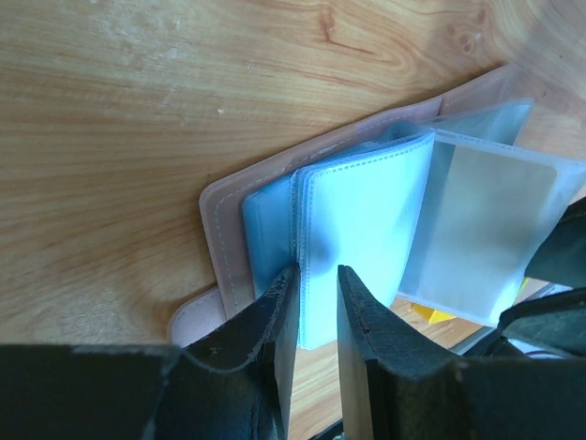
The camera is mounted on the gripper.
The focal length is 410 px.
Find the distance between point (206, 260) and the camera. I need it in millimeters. 129mm
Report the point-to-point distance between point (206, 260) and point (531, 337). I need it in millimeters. 119mm
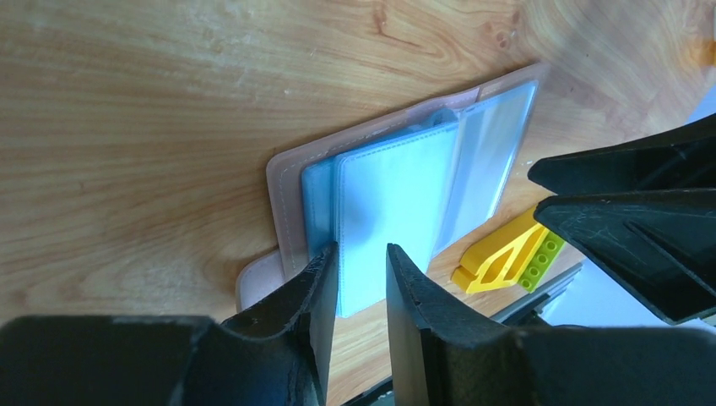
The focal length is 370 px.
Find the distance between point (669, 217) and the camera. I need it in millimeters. 150mm
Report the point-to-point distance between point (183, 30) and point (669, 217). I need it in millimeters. 186mm
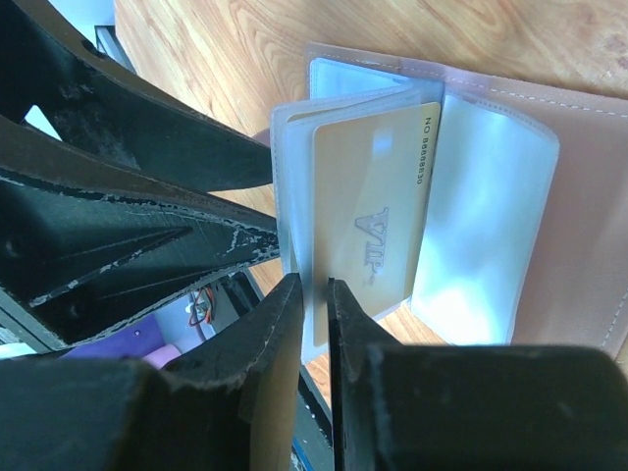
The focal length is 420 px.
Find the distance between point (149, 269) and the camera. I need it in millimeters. 142mm
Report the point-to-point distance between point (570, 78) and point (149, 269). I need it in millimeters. 140mm
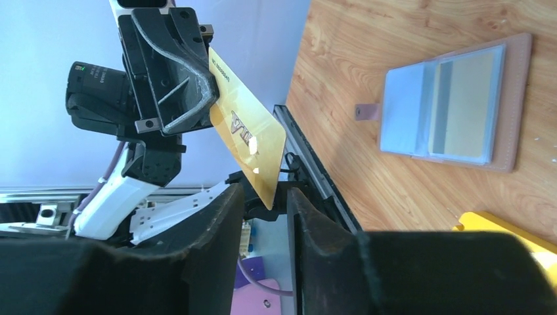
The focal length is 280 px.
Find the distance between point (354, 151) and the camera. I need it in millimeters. 414mm
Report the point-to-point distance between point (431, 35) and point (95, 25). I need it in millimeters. 597mm
